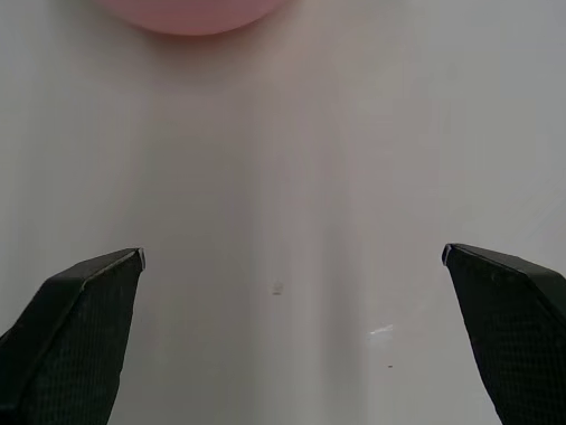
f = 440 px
Kindly provide the distance between the spot at pixel [453, 261] and the spot at pixel [509, 399]. Measure in inches. Reply in plain English. The real-world distance between the spot at pixel [453, 261] and the spot at pixel [509, 399] is approximately 1.2 inches.
The spot at pixel [509, 399] and the spot at pixel [453, 261]: which is further from the camera? Reply in plain English. Out of the spot at pixel [509, 399] and the spot at pixel [453, 261], the one further from the camera is the spot at pixel [453, 261].
is the spot at pixel [355, 395] behind the spot at pixel [304, 57] depth-wise
Write 1 for yes and 0 for no. 0
distance from the spot at pixel [128, 189] to the spot at pixel [315, 279], in inches? Reply in plain English. The distance of the spot at pixel [128, 189] from the spot at pixel [315, 279] is about 3.7 inches.
